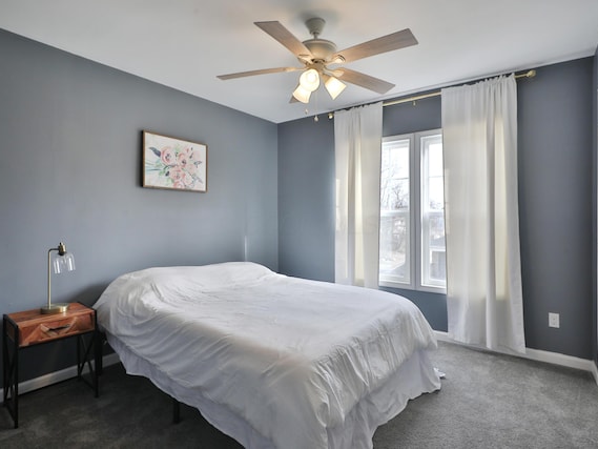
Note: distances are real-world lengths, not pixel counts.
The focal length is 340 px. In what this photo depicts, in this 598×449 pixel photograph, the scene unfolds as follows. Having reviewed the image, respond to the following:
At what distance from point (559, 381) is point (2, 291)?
13.6 feet

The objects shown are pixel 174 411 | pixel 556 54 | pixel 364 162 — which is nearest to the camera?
pixel 174 411

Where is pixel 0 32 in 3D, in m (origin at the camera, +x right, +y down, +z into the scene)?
(-2.06, -1.33, 2.43)

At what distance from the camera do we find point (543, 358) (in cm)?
288

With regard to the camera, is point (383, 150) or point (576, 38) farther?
point (383, 150)

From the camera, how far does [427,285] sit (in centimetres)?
351

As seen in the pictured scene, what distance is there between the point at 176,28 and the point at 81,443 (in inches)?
104

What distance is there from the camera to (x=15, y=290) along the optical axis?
8.30 feet

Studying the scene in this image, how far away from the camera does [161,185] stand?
3.34m

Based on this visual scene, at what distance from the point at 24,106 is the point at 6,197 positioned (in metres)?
0.67

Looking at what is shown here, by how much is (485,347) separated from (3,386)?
3872mm

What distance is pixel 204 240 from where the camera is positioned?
3.75 meters

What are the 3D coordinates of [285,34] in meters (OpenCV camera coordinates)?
(-0.07, -1.05, 1.89)

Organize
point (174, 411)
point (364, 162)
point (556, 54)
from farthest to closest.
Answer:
1. point (364, 162)
2. point (556, 54)
3. point (174, 411)

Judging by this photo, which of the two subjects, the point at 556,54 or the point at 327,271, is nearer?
the point at 556,54

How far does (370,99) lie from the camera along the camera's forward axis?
12.2 feet

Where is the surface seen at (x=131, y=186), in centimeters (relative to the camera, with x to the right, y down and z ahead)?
(-152, -35, 317)

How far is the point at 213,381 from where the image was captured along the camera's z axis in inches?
69.6

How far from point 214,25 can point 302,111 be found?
1.98 meters

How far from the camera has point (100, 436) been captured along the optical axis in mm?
2036

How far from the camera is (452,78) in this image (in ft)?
10.3

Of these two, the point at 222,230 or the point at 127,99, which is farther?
the point at 222,230

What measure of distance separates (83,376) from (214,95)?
283 cm
